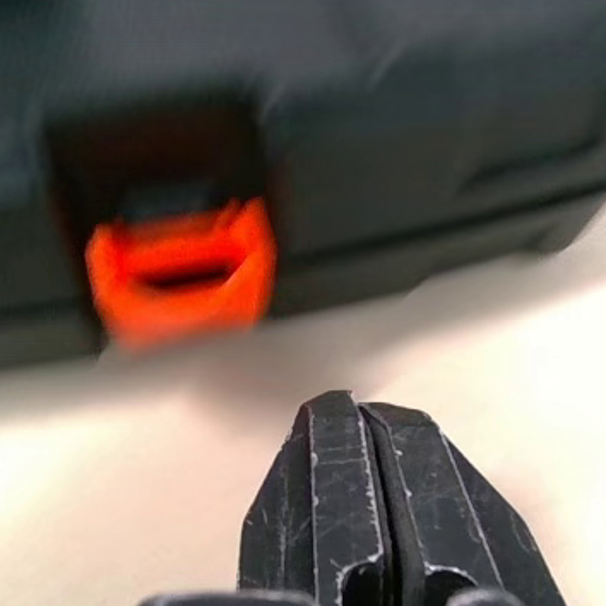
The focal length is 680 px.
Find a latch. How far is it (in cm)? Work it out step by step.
Position in the image: (182, 266)
Edge pixels: (90, 291), (274, 256)
Apparent size = √((274 - 90)² + (291 - 256)²) = 187 px
Physical size ≈ 3.2 cm
Distance = focal length × physical size / apparent size = 680 × 3.2 / 187 = 11.6 cm
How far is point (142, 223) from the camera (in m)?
0.112
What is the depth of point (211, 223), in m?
0.114
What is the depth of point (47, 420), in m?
0.140
